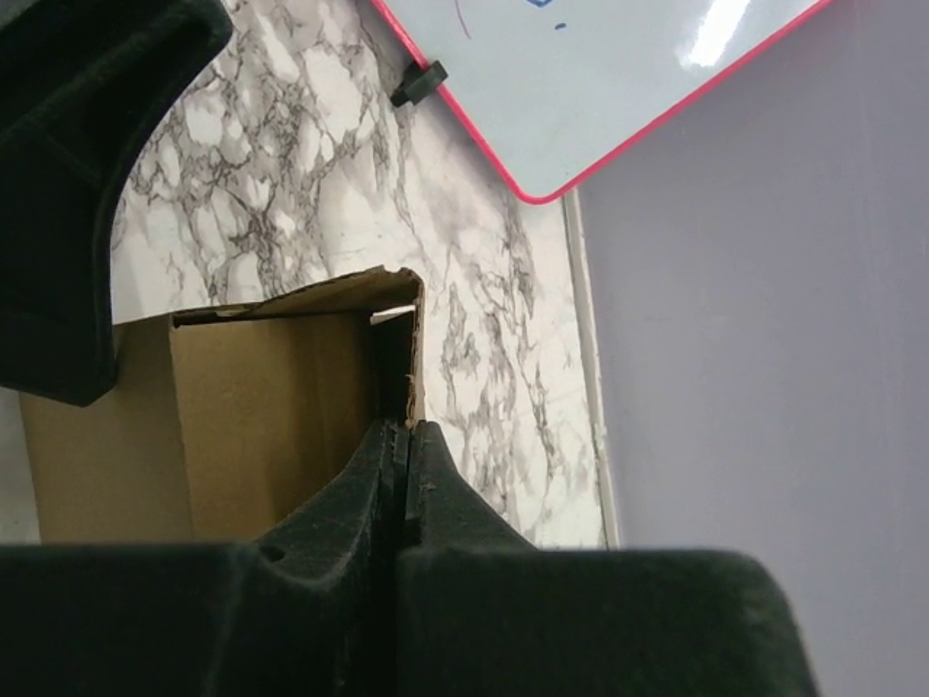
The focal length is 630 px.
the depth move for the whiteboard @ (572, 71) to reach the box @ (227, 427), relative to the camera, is closer
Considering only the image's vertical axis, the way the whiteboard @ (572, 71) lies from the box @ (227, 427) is up.
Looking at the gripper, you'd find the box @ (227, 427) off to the left in this shot.
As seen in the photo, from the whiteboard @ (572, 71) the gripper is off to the left.
